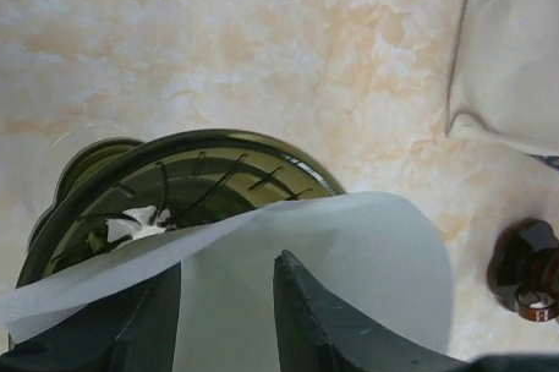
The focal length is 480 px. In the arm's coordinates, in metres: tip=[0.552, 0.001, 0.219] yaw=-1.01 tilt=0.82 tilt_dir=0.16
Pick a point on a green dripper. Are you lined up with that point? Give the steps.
Green dripper: pixel (191, 170)
Where the gripper would land if lowered vertically: (224, 263)
Offset right in the image ≈ -0.014 m
Offset up in the image ≈ 0.030 m
Image right, in the arm's axes = (cos(yaw), sin(yaw)) = (cos(-1.01), sin(-1.01)) = (0.532, -0.847)
Image up, in the arm's axes = (-sin(yaw), cos(yaw)) = (0.847, 0.532)
Move = offset right × image right + offset up × image up = -0.014 × (0.532, -0.847) + 0.030 × (0.847, 0.532) = (0.018, 0.028) m
Target = tip + move = (0.552, 0.001) + (0.018, 0.028) = (0.570, 0.029) m
Length of the move = √(0.018² + 0.028²) = 0.033 m
Lined up (within 0.02 m)? 0.033 ≥ 0.02, so no
